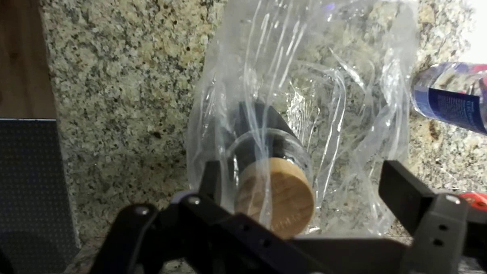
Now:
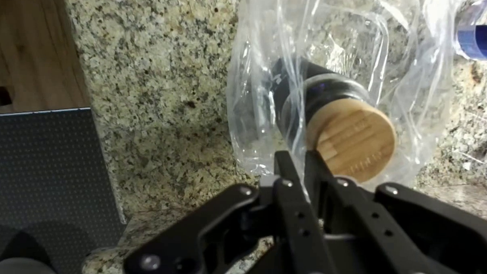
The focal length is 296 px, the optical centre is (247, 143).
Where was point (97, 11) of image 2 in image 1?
[73, 39]
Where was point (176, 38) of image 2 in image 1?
[147, 71]
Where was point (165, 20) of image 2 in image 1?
[138, 53]
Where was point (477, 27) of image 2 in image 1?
[429, 91]
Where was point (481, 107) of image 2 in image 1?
[439, 162]
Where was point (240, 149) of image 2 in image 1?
hidden
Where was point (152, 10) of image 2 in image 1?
[126, 43]
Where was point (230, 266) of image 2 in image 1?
on the gripper
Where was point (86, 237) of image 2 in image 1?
[55, 252]
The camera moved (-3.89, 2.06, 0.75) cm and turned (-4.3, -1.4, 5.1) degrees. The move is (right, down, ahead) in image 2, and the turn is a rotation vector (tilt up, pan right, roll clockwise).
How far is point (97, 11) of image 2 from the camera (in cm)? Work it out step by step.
In image 1: (73, 39)
Lens distortion: small
Without the rotation = (73, 39) rotated by (4.3, 1.4, -5.1) degrees = (68, 31)
Parallax in x = 68 − 97 = -29 px
Pixels from centre = 68 − 247 = -179 px
Depth = (focal length × move right − pixels from centre × move ahead) ÷ parallax = (296 × (-3.89) − (-179) × 0.75) ÷ (-29) = (-1151.44 − (-134.25)) ÷ (-29) = -1017.19 ÷ (-29) = 35.1 cm
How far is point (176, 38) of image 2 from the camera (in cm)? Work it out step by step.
In image 1: (147, 71)
Lens distortion: small
Without the rotation = (147, 71) rotated by (4.3, 1.4, -5.1) degrees = (146, 57)
Parallax in x = 146 − 176 = -30 px
Pixels from centre = 146 − 247 = -101 px
Depth = (focal length × move right − pixels from centre × move ahead) ÷ parallax = (296 × (-3.89) − (-101) × 0.75) ÷ (-30) = (-1151.44 − (-75.75)) ÷ (-30) = -1075.69 ÷ (-30) = 35.9 cm
